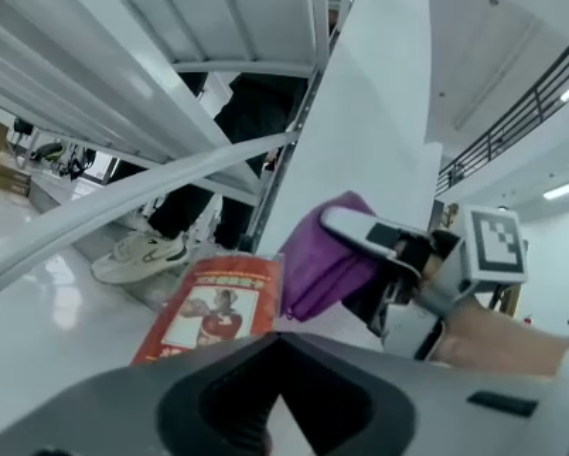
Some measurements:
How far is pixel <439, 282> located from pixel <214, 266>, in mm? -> My estimate is 177 millimeters.
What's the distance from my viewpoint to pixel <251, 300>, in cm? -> Maybe 14.9 centimeters.
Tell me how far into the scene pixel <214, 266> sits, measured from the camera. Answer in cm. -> I'd estimate 17.6 centimeters.
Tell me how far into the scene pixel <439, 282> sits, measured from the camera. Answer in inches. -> Roughly 5.2 inches from the viewpoint.
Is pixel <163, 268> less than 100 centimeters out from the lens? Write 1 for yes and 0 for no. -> 1
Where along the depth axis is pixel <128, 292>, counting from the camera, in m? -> The camera is 0.536 meters from pixel <128, 292>.
